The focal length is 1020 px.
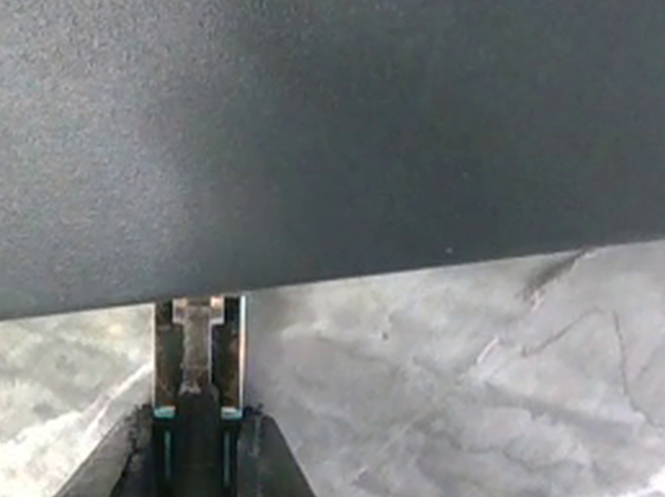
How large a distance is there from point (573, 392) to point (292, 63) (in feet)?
0.208

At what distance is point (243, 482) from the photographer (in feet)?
0.369

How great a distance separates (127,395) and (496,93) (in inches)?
2.80

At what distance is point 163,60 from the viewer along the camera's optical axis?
4.43 inches

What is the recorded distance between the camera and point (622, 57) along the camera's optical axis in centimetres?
10.8

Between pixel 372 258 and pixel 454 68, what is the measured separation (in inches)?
0.93

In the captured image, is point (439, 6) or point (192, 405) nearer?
point (439, 6)

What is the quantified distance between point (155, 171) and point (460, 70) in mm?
36

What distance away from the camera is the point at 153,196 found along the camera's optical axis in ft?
0.389

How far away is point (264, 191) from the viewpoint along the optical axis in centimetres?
11.7

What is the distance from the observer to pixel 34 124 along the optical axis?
0.379 feet

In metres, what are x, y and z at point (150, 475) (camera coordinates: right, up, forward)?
(-0.023, -0.028, 0.124)

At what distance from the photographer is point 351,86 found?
11.2cm

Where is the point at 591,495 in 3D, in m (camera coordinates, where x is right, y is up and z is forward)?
(0.037, -0.036, 0.149)

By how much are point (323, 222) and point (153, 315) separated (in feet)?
0.115

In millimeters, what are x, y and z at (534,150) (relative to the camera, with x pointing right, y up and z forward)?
(21, 10, 113)

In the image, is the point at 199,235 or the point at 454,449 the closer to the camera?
the point at 199,235

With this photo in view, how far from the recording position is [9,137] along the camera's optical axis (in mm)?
116

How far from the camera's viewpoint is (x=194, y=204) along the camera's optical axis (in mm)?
119

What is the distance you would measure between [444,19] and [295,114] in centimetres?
1.9

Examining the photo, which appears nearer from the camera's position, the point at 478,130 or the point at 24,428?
the point at 478,130
